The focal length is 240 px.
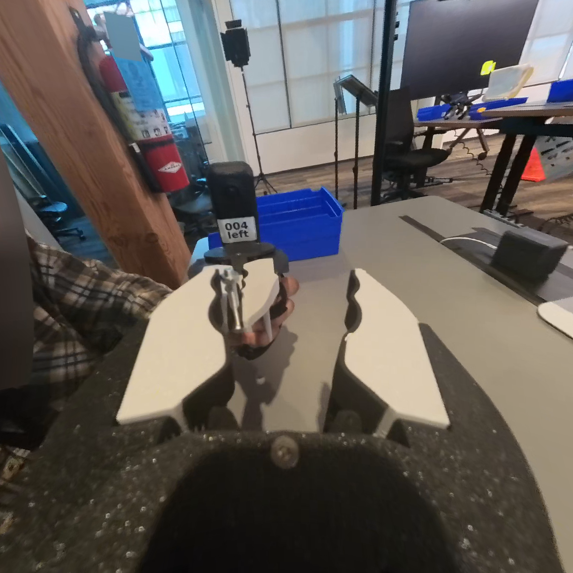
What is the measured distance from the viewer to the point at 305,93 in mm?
4251

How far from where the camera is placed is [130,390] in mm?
64

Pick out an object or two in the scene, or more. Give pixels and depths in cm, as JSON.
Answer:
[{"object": "bolt", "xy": [231, 299], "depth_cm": 14.8}, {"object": "blue bin", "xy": [297, 223], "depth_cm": 48.6}, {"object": "wooden post", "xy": [77, 139], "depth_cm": 58.1}, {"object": "black box", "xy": [527, 257], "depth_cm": 39.2}, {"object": "red fire extinguisher", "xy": [161, 161], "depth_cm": 66.4}]

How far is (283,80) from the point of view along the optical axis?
4.108 metres

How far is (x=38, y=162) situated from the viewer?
3352mm

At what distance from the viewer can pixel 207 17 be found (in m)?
3.358

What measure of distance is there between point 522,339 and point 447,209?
18.59 inches

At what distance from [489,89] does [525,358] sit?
308.2 cm

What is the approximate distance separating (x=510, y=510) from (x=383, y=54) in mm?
1431

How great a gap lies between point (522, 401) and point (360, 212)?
1.927ft

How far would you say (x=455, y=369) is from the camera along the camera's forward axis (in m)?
0.072

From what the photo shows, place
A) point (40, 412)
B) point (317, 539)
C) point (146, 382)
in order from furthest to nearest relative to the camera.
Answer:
1. point (40, 412)
2. point (146, 382)
3. point (317, 539)

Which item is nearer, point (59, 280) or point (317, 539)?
point (317, 539)

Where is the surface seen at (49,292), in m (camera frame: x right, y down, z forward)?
(-0.321, 0.009, 0.325)

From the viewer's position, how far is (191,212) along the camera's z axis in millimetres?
2219

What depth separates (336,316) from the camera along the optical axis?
15.45 inches

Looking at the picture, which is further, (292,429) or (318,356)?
(318,356)

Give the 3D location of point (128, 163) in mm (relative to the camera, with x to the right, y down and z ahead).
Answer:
(-419, -327, 639)
